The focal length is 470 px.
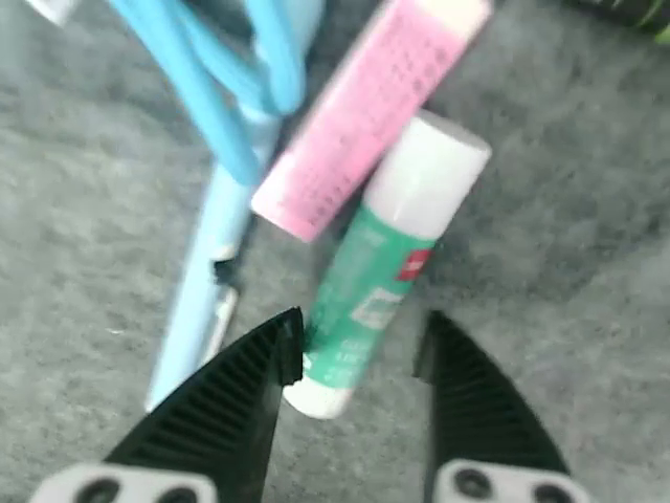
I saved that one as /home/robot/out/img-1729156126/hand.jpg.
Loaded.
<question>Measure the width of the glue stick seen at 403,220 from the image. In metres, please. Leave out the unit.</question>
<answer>0.023</answer>
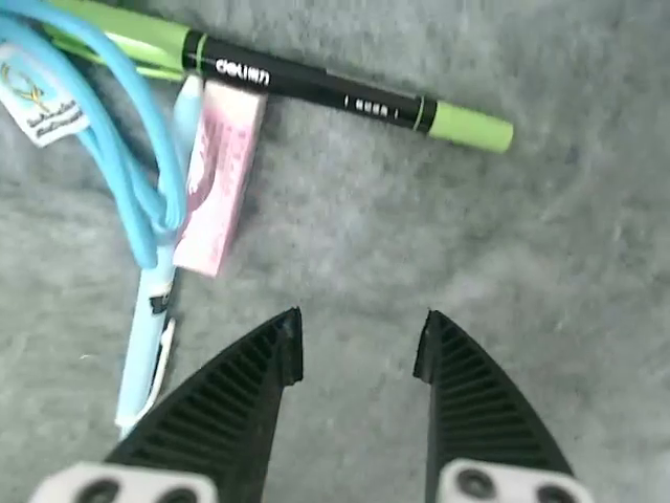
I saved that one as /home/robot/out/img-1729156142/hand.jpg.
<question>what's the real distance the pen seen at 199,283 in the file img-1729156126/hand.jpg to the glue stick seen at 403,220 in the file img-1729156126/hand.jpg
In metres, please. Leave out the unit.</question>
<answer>0.064</answer>
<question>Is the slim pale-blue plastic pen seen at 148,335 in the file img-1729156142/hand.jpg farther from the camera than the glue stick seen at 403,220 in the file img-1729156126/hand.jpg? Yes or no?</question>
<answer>yes</answer>
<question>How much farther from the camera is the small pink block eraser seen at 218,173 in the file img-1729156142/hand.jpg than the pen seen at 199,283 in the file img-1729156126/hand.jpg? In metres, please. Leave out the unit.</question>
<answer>0.022</answer>
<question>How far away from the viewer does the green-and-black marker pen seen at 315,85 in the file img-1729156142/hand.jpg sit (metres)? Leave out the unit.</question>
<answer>0.154</answer>
